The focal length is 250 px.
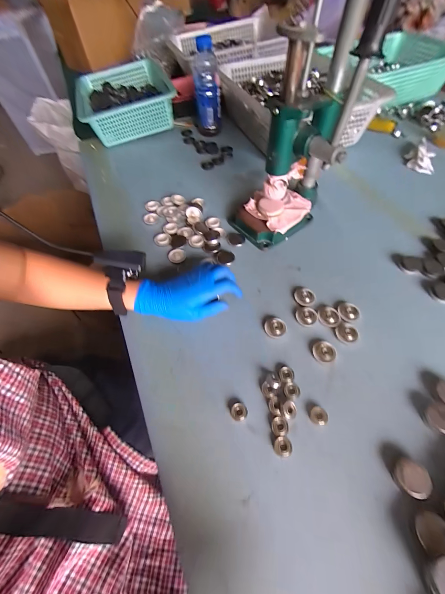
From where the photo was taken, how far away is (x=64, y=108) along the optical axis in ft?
4.637

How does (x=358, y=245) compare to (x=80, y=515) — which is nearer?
(x=80, y=515)

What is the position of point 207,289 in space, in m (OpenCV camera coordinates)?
(-0.023, -0.012, 0.381)

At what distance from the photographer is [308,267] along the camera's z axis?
46.2 cm

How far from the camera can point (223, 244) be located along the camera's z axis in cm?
49.2

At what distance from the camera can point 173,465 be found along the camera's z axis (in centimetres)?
28.9

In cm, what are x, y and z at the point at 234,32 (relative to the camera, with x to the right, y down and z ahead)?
(4.9, -112.3, 105.2)

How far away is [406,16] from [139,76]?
5.529ft

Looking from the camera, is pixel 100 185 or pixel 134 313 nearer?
pixel 134 313

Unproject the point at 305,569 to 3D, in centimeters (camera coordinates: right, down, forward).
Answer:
(8.3, 27.1, 24.6)

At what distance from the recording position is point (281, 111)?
1.137 ft

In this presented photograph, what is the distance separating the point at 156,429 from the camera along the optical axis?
31.1 centimetres

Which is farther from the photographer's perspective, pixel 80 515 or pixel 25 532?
pixel 80 515

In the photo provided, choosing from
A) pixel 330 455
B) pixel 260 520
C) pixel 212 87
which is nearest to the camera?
pixel 260 520

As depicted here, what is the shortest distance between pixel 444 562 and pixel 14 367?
459 mm

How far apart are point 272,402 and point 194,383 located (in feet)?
0.360

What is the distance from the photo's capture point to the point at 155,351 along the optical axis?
0.373 m

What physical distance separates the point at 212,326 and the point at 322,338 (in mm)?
171

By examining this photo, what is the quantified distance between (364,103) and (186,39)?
0.903m

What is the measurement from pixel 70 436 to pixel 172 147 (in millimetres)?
789

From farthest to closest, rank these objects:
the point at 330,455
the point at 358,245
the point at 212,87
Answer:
the point at 212,87 → the point at 358,245 → the point at 330,455

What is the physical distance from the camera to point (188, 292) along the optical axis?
37.9cm

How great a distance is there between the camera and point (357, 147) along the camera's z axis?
0.663 meters
